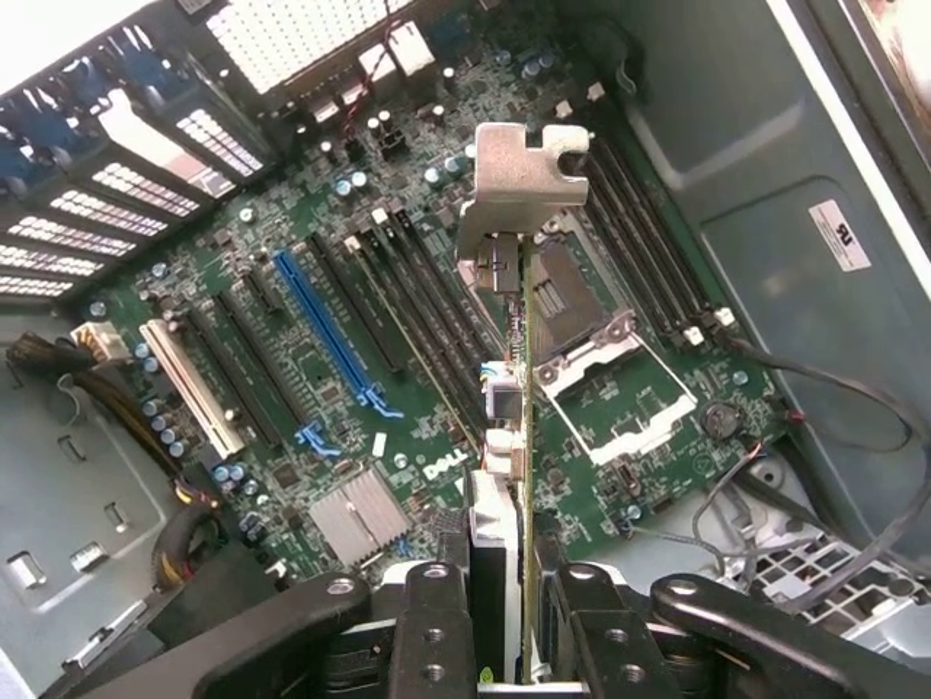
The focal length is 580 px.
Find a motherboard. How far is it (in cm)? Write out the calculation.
Location: (312, 338)
Edges: (220, 491), (664, 189)
Span in the image = sqrt((664 - 220)^2 + (491 - 189)^2) = 537 px
Physical span: about 30.6 cm
Distance = focal length * physical span / span in the image = 580 * 30.6 / 537 = 33.1 cm
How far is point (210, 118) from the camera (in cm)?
23.8
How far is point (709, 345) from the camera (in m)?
0.335
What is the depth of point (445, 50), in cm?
31.8
